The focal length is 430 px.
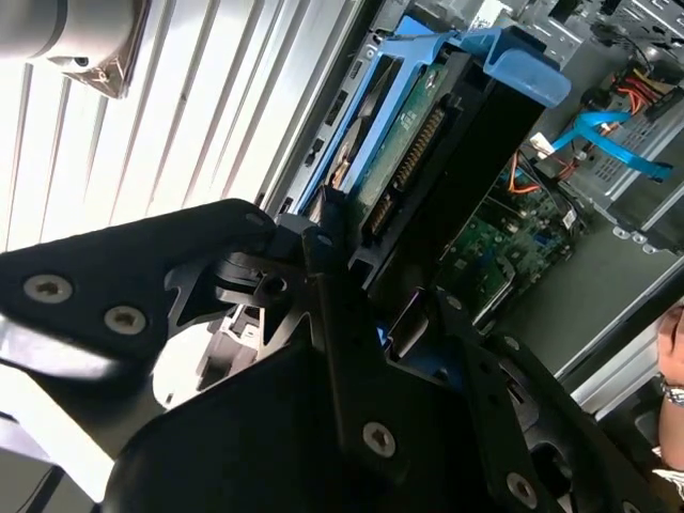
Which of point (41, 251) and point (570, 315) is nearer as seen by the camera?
point (41, 251)

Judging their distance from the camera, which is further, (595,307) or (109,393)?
(595,307)

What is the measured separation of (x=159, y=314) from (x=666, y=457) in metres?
0.976

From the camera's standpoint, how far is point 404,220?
121 mm

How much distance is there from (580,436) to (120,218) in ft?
1.866

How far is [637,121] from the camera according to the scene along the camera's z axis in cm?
37.0

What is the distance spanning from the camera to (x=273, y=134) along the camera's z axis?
1.591 ft

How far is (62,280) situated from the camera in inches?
2.73

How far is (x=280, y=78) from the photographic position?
45.5 centimetres

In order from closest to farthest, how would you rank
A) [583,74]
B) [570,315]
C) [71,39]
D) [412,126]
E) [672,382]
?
[412,126]
[71,39]
[583,74]
[570,315]
[672,382]

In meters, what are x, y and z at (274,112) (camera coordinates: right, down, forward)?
(-0.073, -0.158, 0.473)

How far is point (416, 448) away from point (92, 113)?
1.765ft

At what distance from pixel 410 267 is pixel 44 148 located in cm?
54.3

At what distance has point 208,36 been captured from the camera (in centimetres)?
43.6

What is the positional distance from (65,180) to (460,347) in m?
0.568

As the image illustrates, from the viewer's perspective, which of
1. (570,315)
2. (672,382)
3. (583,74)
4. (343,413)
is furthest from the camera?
(672,382)

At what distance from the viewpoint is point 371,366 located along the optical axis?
0.078m

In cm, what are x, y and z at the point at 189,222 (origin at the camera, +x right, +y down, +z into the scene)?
(-3.4, -0.7, 9.7)

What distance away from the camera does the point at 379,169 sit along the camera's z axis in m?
0.141

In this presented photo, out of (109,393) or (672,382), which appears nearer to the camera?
(109,393)

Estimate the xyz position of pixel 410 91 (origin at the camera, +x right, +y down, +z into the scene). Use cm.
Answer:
(2.4, -5.5, 14.4)

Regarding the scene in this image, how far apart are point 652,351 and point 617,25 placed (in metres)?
0.488

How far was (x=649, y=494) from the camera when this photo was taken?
0.083 metres
